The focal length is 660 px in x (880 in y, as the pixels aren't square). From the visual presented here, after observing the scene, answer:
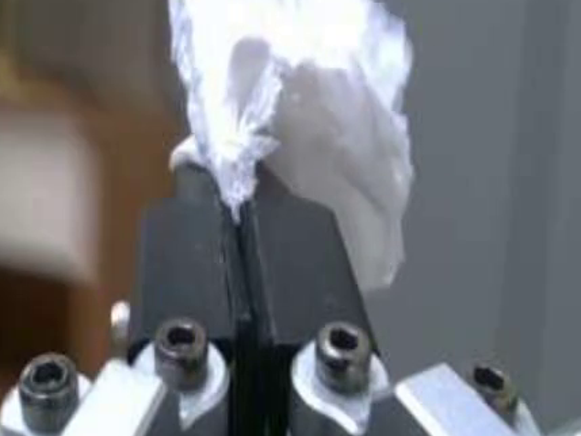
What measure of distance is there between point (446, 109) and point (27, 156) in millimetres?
600

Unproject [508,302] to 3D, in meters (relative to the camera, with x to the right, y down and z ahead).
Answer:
(0.307, 0.090, 1.039)

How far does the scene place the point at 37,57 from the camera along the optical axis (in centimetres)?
114.9

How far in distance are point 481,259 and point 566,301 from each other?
4.61 inches

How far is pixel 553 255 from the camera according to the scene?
101.4cm

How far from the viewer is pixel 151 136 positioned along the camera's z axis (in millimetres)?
944

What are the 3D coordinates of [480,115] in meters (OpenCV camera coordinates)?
(0.263, -0.112, 1.004)

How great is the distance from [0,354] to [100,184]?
48.4 cm

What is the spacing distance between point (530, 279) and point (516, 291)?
0.074ft

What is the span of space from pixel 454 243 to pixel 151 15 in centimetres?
55.5

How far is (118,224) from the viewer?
2.810 ft

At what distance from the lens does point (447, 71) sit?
3.290 feet

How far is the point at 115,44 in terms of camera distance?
1112 millimetres

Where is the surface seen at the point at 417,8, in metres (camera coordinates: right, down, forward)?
(0.180, -0.231, 1.000)

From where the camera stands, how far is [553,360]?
1038 mm

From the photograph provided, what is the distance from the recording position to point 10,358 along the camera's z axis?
1125 millimetres

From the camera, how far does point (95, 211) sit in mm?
797
